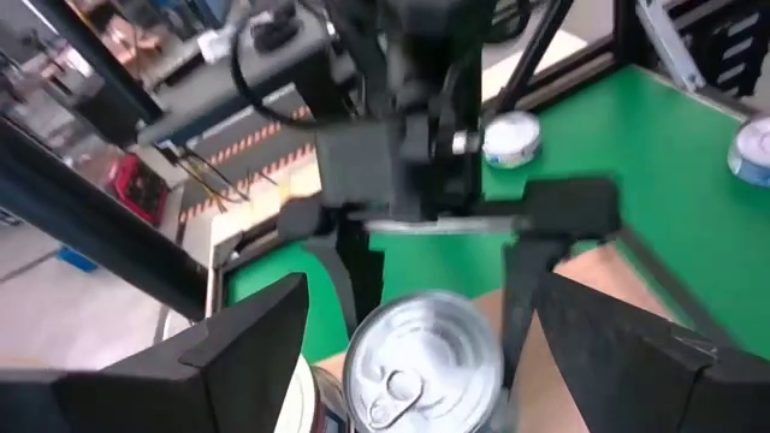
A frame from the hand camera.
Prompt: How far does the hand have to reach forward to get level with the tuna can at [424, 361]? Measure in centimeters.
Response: approx. 6.5 cm

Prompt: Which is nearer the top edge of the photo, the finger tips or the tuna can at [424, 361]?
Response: the finger tips

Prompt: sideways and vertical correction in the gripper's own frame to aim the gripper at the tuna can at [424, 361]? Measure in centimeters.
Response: right: 0.8 cm and down: 8.0 cm

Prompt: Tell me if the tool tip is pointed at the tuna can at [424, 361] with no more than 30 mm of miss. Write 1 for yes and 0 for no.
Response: 0

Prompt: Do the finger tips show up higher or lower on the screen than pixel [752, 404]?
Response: higher

